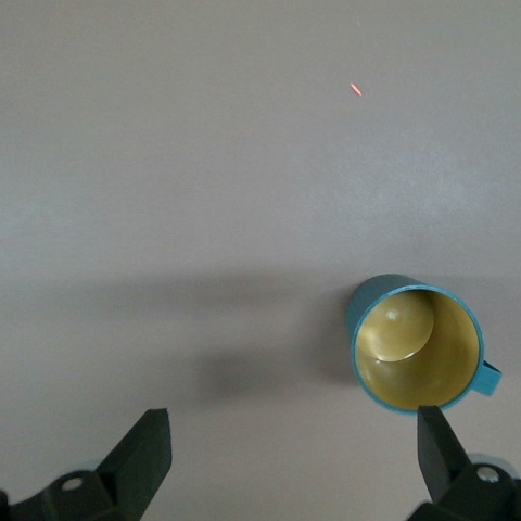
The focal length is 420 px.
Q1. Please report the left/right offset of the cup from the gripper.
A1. 0.093 metres to the right

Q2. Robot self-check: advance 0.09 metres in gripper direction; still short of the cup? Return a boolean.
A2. true

